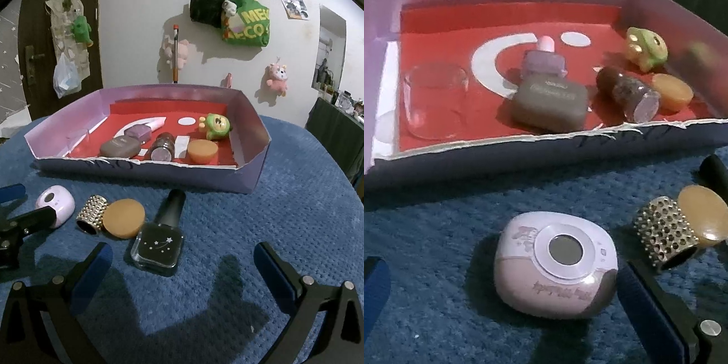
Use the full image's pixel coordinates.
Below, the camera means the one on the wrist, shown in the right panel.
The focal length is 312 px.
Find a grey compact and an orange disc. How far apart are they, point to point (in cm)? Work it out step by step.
Grey compact: pixel (550, 102), depth: about 18.7 cm
Orange disc: pixel (706, 218), depth: about 13.7 cm
Gap across the image: about 10.3 cm
Depth gap = 18.7 - 13.7 = 5.0 cm
Total distance = sqrt(gap across the image^2 + depth gap^2) = sqrt(10.3^2 + 5.0^2) = 11.4 cm
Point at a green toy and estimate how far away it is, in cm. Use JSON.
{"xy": [645, 49], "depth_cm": 24.8}
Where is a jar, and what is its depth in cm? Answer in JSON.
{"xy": [631, 92], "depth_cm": 19.8}
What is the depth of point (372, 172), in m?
0.133
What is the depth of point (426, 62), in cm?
25.5
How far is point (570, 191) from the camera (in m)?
0.166
